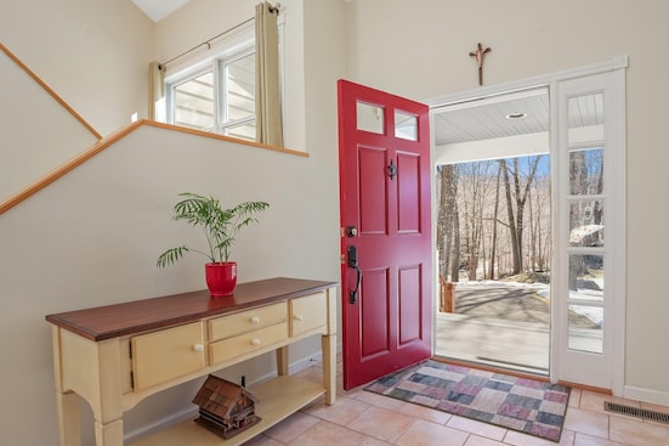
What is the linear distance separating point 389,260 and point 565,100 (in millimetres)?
1621

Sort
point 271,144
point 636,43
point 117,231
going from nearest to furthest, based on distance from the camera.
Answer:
1. point 117,231
2. point 636,43
3. point 271,144

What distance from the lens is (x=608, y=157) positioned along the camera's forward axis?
244cm

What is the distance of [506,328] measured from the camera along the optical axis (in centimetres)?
430

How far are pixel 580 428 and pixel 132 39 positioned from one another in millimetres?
5423

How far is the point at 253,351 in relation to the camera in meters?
1.90

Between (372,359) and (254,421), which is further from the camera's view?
(372,359)

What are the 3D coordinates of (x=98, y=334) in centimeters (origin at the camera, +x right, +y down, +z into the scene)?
(-83, 39, 135)

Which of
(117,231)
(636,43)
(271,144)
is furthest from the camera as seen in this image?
(271,144)

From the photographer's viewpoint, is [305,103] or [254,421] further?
[305,103]

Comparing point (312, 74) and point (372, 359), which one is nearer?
point (372, 359)

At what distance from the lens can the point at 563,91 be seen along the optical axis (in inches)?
102

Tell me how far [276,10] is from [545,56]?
2141mm

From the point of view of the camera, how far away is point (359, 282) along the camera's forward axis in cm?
260

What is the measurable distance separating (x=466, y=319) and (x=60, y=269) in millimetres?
4450

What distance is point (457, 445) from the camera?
1.92m

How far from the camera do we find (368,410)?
233cm

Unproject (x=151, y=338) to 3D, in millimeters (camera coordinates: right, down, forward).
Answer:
(-724, 458, 1511)

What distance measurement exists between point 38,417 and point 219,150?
1.61 m

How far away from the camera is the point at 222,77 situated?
162 inches

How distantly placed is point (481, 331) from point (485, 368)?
137 centimetres

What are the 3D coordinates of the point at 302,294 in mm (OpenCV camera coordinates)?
(-181, 416, 2197)

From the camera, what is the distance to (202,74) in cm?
436
